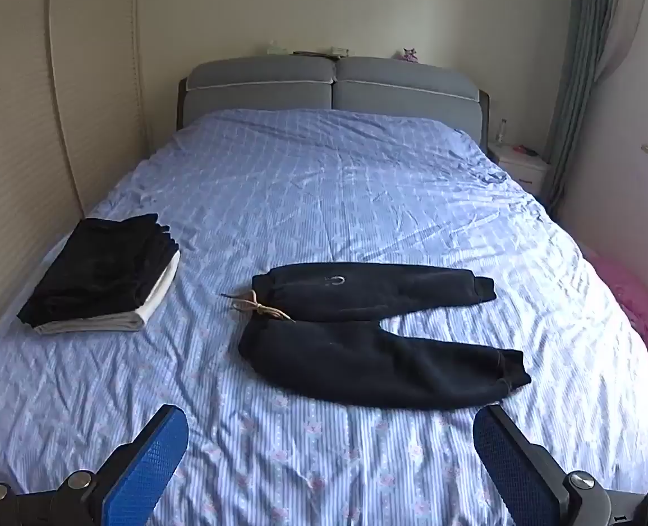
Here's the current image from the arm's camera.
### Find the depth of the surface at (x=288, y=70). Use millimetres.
1840 millimetres.

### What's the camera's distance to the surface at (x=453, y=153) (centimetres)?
147.5 centimetres.

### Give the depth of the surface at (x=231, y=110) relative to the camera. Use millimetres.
1822 millimetres.

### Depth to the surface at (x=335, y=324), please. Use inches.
23.8 inches.

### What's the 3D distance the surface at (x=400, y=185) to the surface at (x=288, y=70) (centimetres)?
123.6 centimetres.

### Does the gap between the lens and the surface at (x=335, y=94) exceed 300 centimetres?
No.

